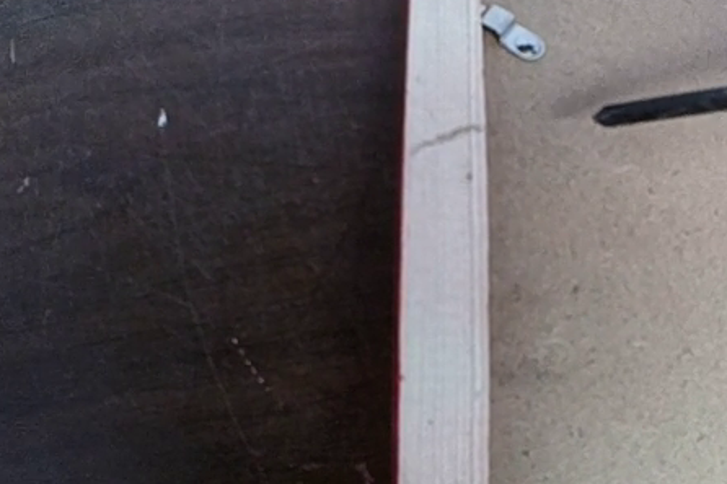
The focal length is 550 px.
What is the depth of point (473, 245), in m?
0.101
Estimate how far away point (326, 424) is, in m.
0.106
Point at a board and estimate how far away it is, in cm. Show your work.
Pixel: (444, 286)
Opposite edges: (401, 262), (486, 262)
Size in pixels = 486 - 401 = 85 px
Real size ≈ 1.6 cm
Distance = focal length * real size / size in pixels = 550 * 1.6 / 85 = 10.4 cm
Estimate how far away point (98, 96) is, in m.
0.112
